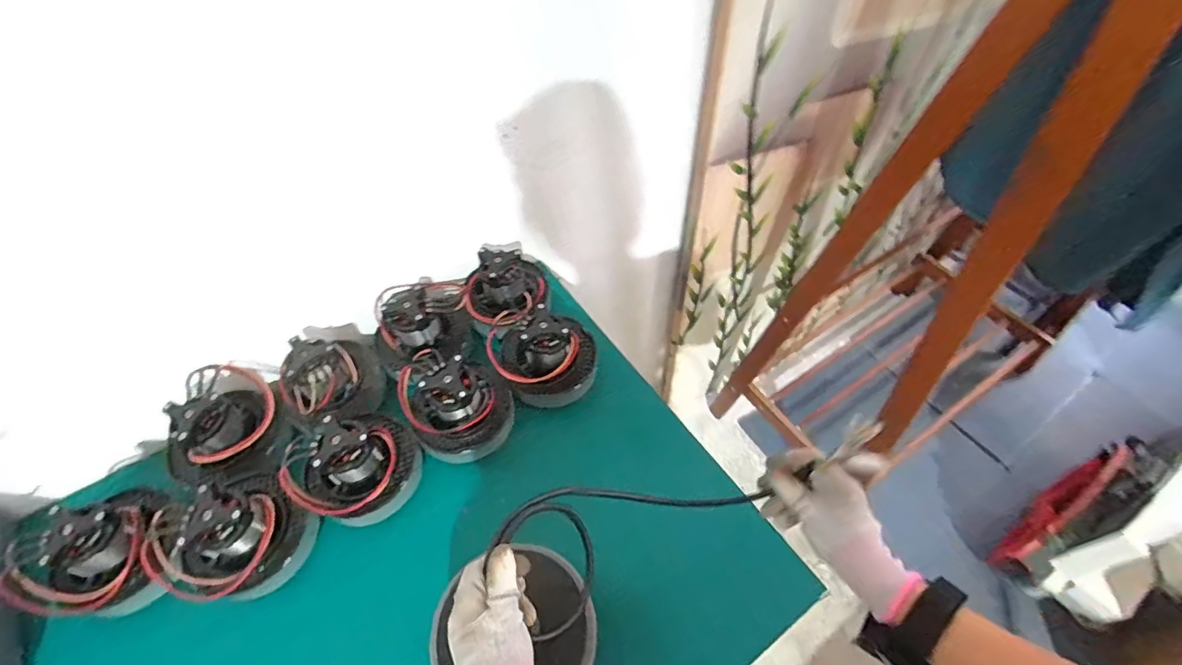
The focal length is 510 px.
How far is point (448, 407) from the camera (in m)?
0.581
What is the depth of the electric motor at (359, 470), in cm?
58.4
